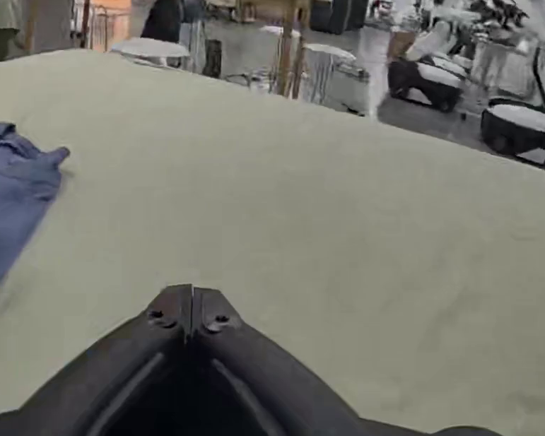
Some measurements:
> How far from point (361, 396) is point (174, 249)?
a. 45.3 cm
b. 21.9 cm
b
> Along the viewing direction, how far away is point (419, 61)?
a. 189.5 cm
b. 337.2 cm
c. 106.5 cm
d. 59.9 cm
b
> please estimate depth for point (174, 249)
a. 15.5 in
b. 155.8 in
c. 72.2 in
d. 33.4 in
a
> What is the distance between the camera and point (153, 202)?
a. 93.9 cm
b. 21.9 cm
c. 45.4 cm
c
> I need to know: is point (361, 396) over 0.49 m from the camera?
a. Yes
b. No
b
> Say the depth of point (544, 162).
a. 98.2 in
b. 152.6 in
a
